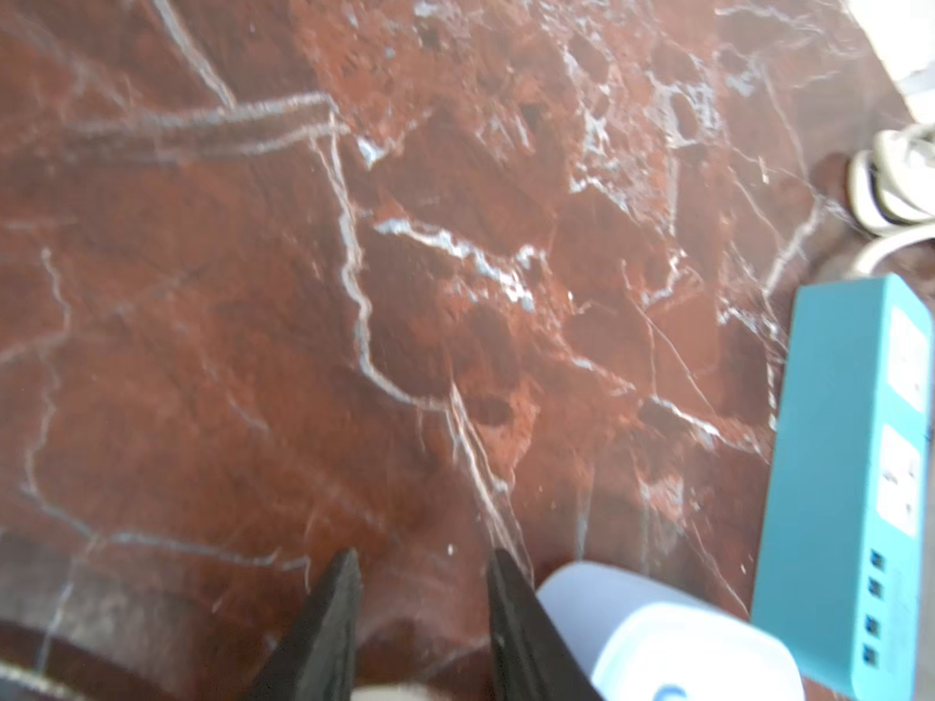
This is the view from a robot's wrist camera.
- How far into the scene is the teal power strip located at (838, 573), counting from the camera? Answer in inches. Leave out the unit.
= 5.8
- What's the lateral misalignment of the teal power strip located at (838, 573) relative to the jaws? Answer in inches. Leave out the unit. Positive means right.
= 6.2
